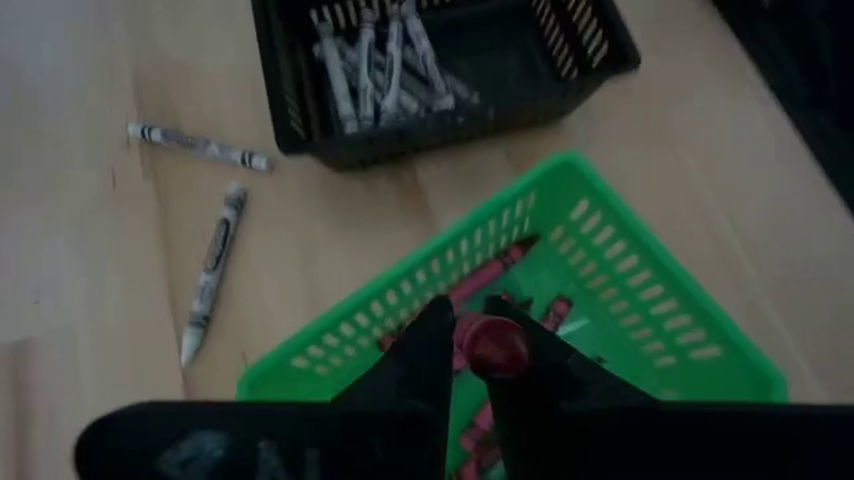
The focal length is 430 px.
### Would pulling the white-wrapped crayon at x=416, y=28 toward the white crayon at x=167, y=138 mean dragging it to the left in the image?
yes

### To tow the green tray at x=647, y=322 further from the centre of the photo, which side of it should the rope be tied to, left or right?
right

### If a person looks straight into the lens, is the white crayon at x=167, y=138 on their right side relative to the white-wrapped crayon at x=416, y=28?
yes

